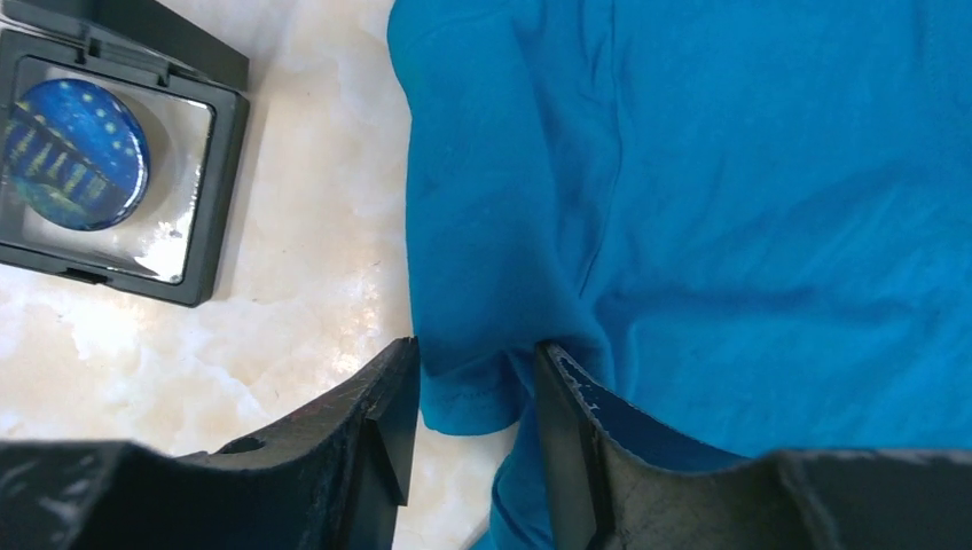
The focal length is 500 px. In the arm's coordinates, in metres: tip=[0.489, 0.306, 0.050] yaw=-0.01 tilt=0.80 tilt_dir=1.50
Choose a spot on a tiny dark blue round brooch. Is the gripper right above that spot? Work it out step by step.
Tiny dark blue round brooch: at (76, 149)
Going straight down, the gripper lands at: (472, 344)
Error right in the image ≈ -0.117 m
Error up in the image ≈ 0.057 m
Image right, in the arm's axes = (cos(yaw), sin(yaw)) = (cos(-0.01), sin(-0.01)) = (1.000, -0.010)
Image up, in the arm's axes = (-sin(yaw), cos(yaw)) = (0.010, 1.000)
Move = error right * image right + error up * image up = -0.117 * (1.000, -0.010) + 0.057 * (0.010, 1.000) = (-0.116, 0.058) m
Goal = tip + move = (0.489, 0.306) + (-0.116, 0.058) = (0.373, 0.364) m
Distance to move = sqrt((-0.116)^2 + 0.058^2) = 0.130 m
Lined up (within 0.02 m)? 0.130 >= 0.02, so no
